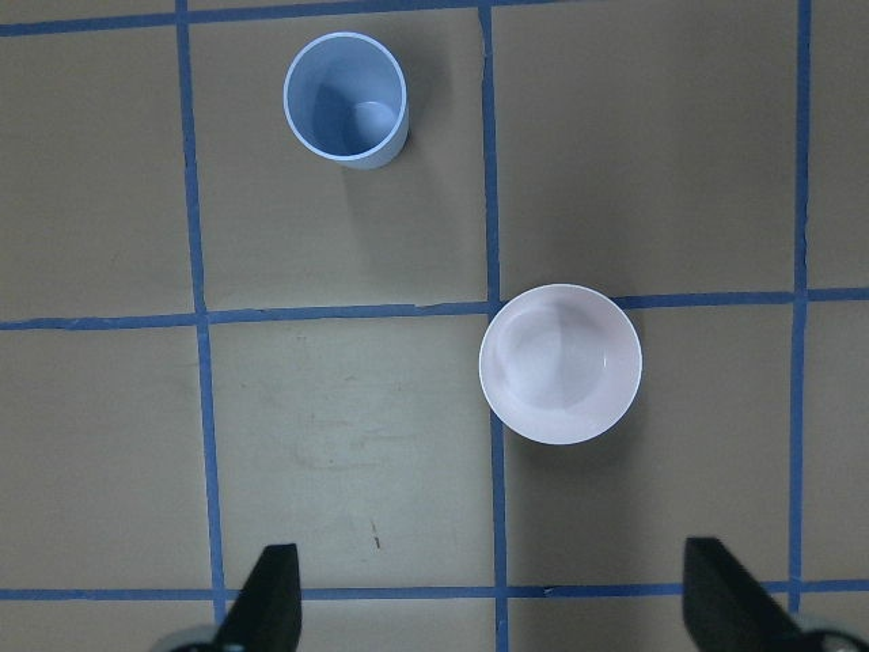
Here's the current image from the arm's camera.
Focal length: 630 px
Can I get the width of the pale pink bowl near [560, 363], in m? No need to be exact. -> 0.12m
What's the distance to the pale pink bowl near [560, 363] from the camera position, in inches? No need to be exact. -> 20in
